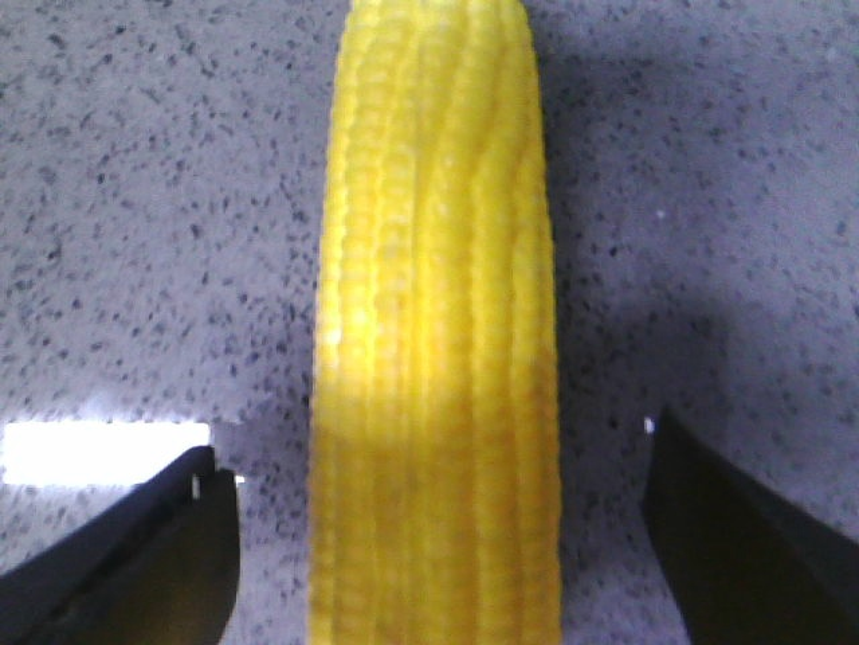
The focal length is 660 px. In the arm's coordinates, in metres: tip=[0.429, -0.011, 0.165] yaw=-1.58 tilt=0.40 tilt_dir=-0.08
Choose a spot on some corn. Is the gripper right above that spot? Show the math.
Corn: at (436, 484)
Where the gripper would land: (442, 488)
Error right in the image ≈ -0.001 m
Error up in the image ≈ 0.001 m
Image right, in the arm's axes = (cos(yaw), sin(yaw)) = (cos(-1.58), sin(-1.58)) = (-0.009, -1.000)
Image up, in the arm's axes = (-sin(yaw), cos(yaw)) = (1.000, -0.009)
Move = error right × image right + error up × image up = -0.001 × (-0.009, -1.000) + 0.001 × (1.000, -0.009) = (0.001, 0.001) m
New position = tip + move = (0.429, -0.011) + (0.001, 0.001) = (0.430, -0.010) m
Length of the move = √(0.001² + 0.001²) = 0.001 m
Lined up (within 0.02 m)? 0.001 < 0.02, so yes
